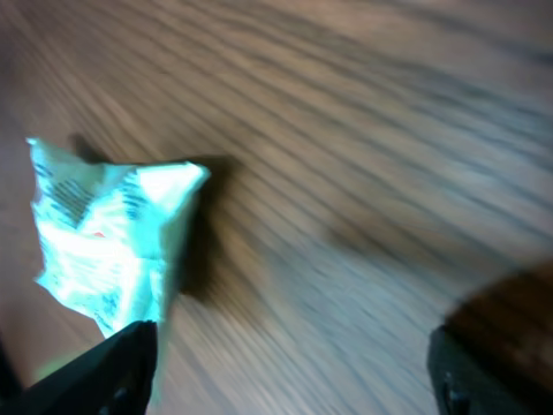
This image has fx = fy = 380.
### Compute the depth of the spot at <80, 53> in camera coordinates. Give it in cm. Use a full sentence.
The range from the camera to the spot at <80, 53> is 17.9 centimetres.

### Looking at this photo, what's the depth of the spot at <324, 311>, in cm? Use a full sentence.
In this image, the depth of the spot at <324, 311> is roughly 12.1 centimetres.

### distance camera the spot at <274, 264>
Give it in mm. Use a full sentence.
In this image, the depth of the spot at <274, 264> is roughly 131 millimetres.

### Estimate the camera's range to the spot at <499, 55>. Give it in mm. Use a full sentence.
In camera coordinates, the spot at <499, 55> has a depth of 76 millimetres.

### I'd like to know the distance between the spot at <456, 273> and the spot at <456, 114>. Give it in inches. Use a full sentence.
Measured in 3D, the distance from the spot at <456, 273> to the spot at <456, 114> is 1.5 inches.

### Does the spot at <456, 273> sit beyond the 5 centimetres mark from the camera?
yes

